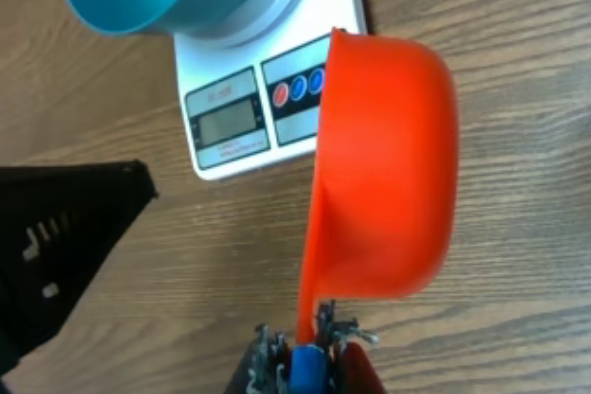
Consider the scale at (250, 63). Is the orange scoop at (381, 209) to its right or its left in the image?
right
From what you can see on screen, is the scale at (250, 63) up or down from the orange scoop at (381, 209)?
up
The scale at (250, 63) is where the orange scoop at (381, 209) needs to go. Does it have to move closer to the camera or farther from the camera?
farther
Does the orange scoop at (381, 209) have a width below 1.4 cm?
no
